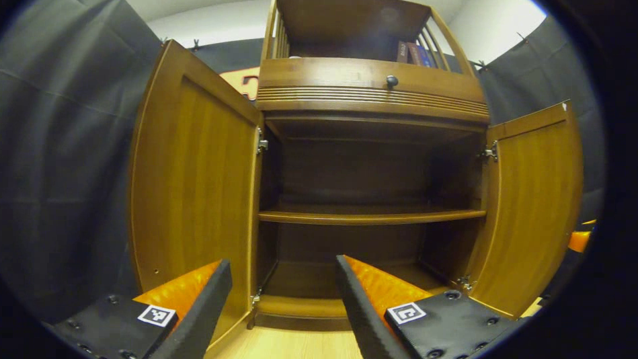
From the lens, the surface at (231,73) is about 91 centimetres away.
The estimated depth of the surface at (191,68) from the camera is 17 centimetres.
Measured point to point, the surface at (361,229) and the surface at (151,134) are 72 centimetres apart.
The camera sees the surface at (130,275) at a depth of 60 centimetres.
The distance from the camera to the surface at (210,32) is 112 centimetres.
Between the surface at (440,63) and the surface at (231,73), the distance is 96 centimetres.
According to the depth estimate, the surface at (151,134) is 13 centimetres from the camera.
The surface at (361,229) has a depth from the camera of 75 centimetres.
